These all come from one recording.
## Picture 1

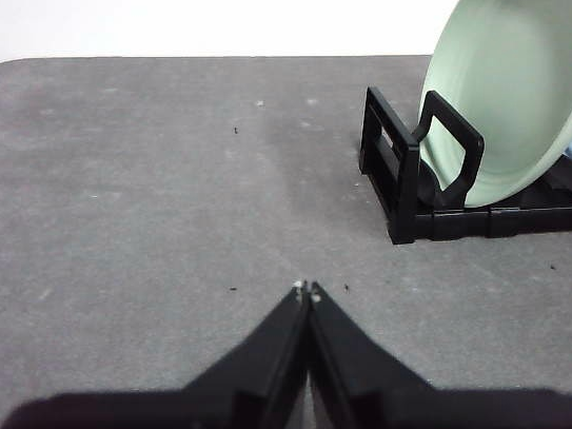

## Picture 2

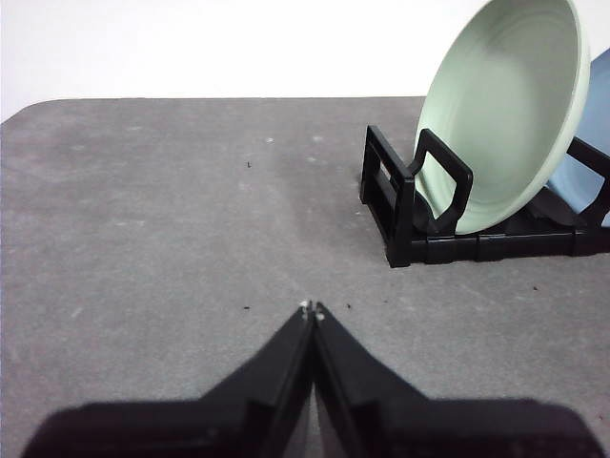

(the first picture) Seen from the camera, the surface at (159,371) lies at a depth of 253 mm.
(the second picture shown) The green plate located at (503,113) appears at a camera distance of 358 mm.
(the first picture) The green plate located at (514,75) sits 351 mm from the camera.
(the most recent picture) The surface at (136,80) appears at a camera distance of 688 mm.
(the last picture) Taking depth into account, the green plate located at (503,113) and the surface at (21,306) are 390 mm apart.
